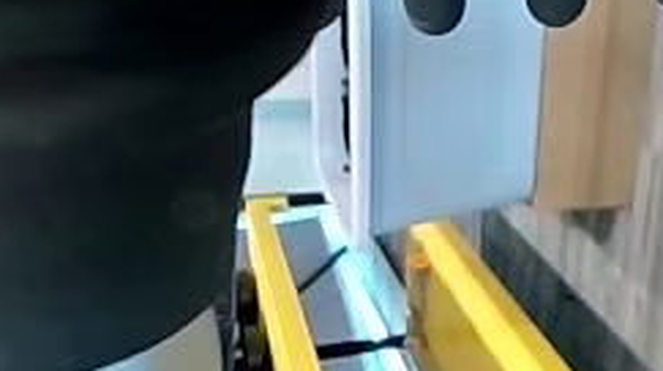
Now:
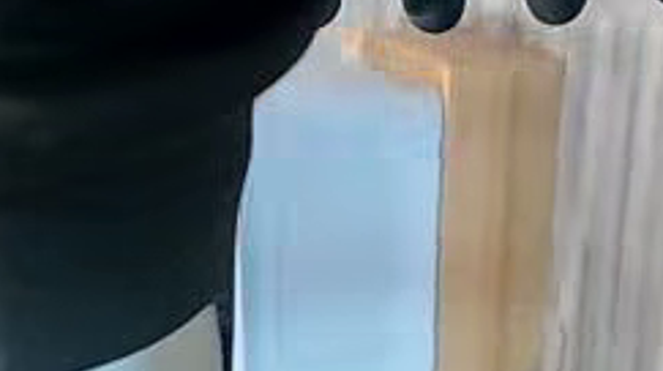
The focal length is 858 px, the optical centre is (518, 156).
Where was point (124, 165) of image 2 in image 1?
on the gripper
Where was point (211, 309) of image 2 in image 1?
on the gripper
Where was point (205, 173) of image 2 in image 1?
on the gripper
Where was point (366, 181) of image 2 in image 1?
out of view
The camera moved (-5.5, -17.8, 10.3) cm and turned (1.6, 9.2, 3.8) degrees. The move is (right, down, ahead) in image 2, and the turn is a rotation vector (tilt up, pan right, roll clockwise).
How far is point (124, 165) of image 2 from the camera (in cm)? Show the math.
Same point in image 1: it moves with the camera, so can't triangulate
Estimated depth ≈ 6.2 cm
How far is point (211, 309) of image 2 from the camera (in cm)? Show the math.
Same point in image 1: it moves with the camera, so can't triangulate
Estimated depth ≈ 7.7 cm
